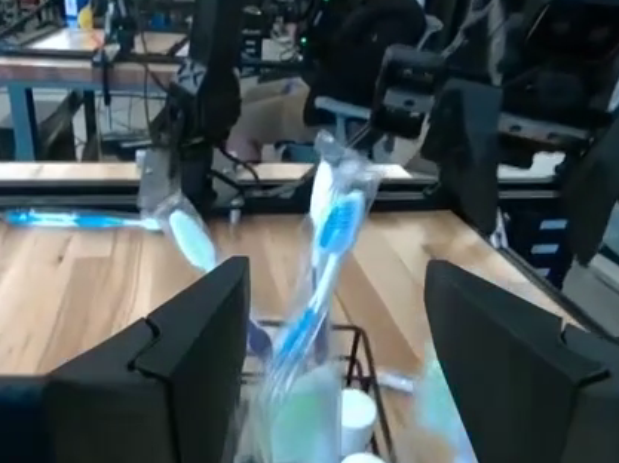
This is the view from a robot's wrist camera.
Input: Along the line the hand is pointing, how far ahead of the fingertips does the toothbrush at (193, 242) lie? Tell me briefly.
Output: About 12.1 centimetres.
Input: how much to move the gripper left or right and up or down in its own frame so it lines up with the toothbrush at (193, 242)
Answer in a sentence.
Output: Go 6.2 centimetres left and 4.4 centimetres down.
